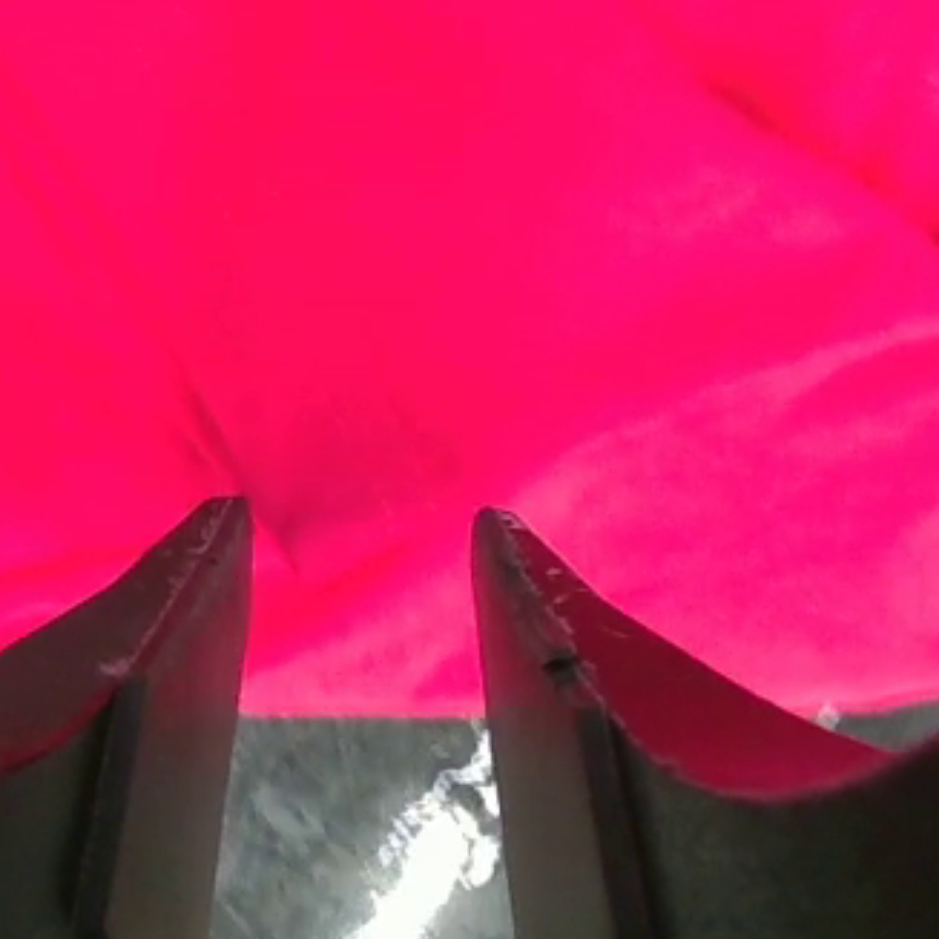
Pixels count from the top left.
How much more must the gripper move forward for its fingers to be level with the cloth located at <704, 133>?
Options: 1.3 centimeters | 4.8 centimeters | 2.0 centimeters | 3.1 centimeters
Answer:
4.8 centimeters
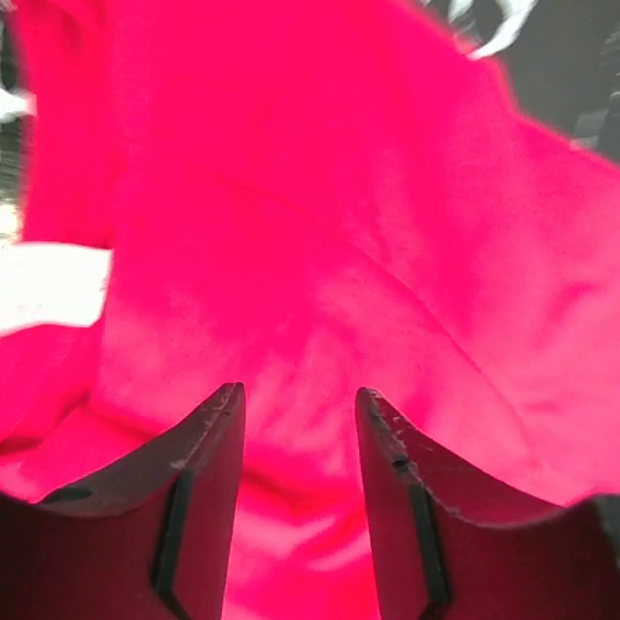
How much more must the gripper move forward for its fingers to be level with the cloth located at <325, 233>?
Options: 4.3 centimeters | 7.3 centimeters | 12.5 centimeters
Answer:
7.3 centimeters
